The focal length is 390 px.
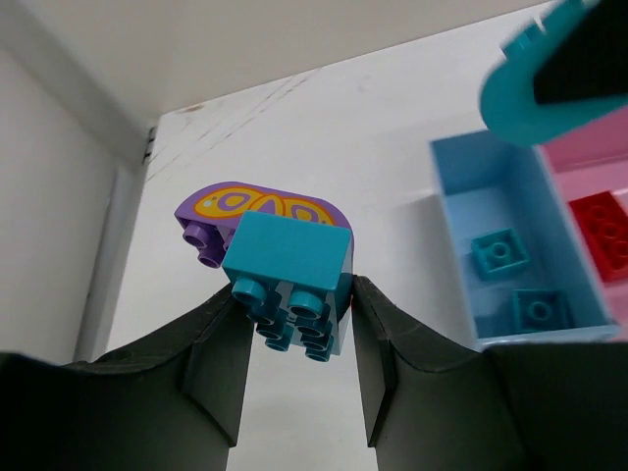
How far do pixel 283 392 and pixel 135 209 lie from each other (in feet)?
1.001

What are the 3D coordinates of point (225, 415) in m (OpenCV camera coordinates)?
(-0.024, 0.047, 0.102)

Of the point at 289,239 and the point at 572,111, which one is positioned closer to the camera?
the point at 289,239

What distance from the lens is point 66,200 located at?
479mm

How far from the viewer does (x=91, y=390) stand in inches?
1.79

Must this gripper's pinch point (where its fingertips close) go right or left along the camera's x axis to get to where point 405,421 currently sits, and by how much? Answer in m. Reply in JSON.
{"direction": "right", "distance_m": 0.020}

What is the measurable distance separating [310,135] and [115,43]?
26.7 cm

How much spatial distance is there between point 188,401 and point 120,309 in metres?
0.373

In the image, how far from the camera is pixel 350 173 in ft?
1.336

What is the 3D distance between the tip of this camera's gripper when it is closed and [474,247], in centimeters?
20.3

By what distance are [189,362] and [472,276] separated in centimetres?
28.2

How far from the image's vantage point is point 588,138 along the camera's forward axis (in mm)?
309

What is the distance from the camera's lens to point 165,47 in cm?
47.3

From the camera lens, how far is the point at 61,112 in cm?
49.2

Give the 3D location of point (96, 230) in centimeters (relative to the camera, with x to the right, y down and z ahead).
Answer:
(-30.5, -1.5, 52.9)

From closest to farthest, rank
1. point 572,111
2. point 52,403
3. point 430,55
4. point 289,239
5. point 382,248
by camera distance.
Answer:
1. point 52,403
2. point 289,239
3. point 572,111
4. point 382,248
5. point 430,55

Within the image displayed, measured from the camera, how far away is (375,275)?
0.342m

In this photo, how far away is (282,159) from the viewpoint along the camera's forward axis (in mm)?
446

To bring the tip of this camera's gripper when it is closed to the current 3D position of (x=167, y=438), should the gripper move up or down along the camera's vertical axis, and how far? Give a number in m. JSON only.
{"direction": "down", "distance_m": 0.018}

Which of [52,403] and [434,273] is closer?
[52,403]

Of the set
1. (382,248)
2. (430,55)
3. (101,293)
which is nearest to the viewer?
(382,248)

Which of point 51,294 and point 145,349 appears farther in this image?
point 51,294

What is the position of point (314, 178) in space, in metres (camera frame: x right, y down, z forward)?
(-0.003, -0.068, 0.417)

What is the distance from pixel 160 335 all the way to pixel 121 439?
3.4 cm

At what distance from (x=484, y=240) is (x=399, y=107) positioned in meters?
0.202

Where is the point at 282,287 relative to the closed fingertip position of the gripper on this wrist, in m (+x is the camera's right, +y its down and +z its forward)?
(-0.003, -0.004, -0.049)

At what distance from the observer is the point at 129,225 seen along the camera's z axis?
47.0cm
